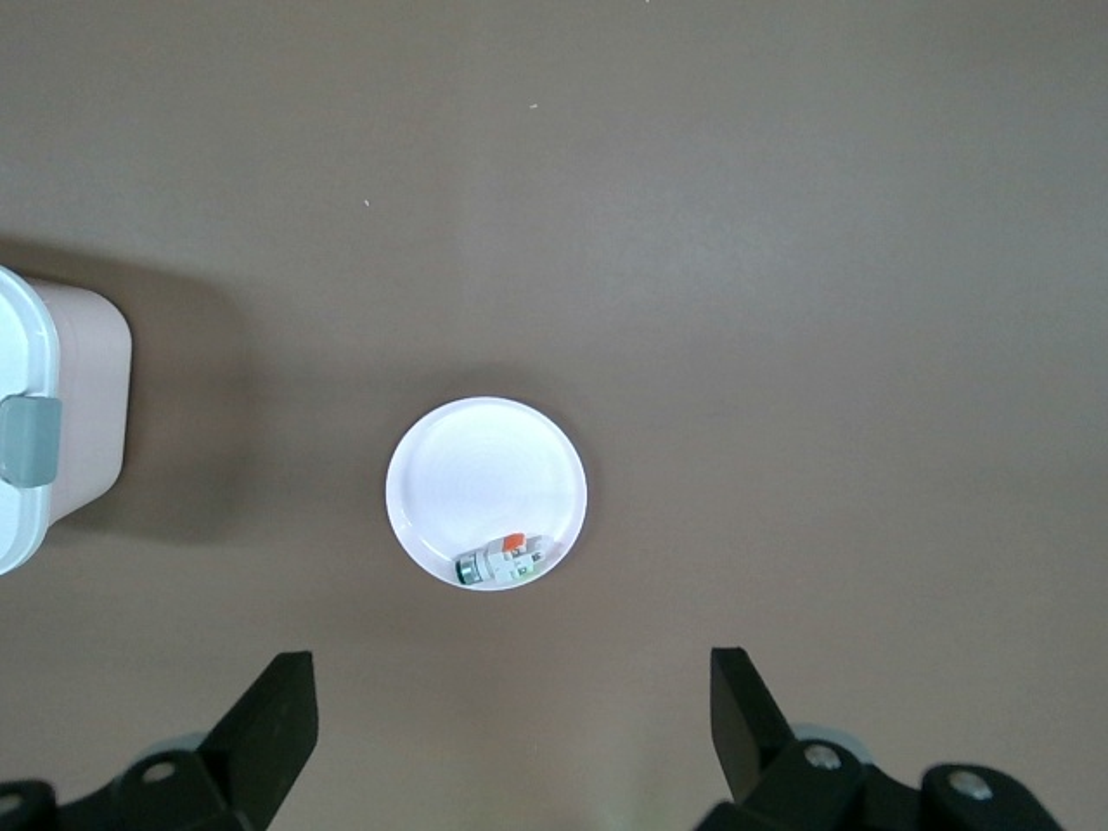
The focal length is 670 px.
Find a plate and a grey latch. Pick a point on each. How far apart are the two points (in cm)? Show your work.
Plate: pixel (482, 471), depth ~ 62.6 cm
Grey latch: pixel (28, 419), depth ~ 46.0 cm
Offset across the image ~ 30.0 cm
Depth offset = 62.6 - 46.0 = 16.6 cm
Straight-line distance = sqrt(offset across the image**2 + depth offset**2) = sqrt(30.0**2 + 16.6**2) = 34.3 cm
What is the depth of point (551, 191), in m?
0.582
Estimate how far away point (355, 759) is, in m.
0.683
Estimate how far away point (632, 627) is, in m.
0.656
